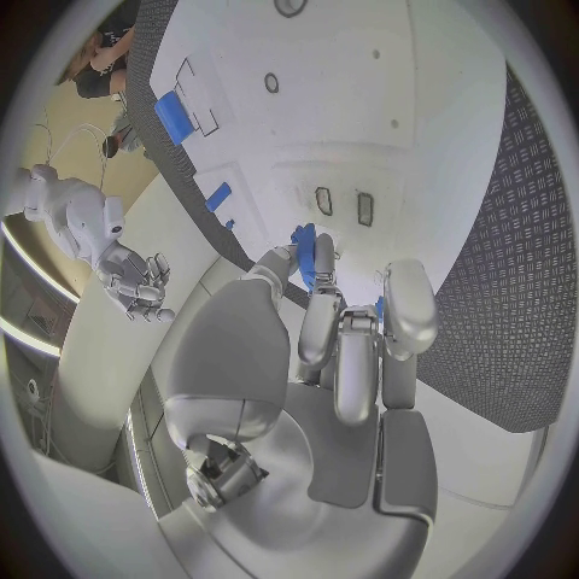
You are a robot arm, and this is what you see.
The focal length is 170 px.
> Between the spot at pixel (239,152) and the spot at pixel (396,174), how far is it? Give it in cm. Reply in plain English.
Straight-line distance, the spot at pixel (396,174) to the spot at pixel (239,152): 16.1 cm.
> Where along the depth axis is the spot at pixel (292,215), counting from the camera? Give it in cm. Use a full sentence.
From the viewpoint of this photo, the spot at pixel (292,215) is 17.6 cm away.
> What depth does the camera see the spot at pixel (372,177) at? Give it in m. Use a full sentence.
The spot at pixel (372,177) lies at roughly 0.090 m from the camera.
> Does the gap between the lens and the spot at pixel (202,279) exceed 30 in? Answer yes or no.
yes
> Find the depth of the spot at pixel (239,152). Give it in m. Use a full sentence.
From the viewpoint of this photo, the spot at pixel (239,152) is 0.156 m away.
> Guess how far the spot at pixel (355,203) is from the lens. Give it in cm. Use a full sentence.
The estimated depth of the spot at pixel (355,203) from the camera is 11.3 cm.
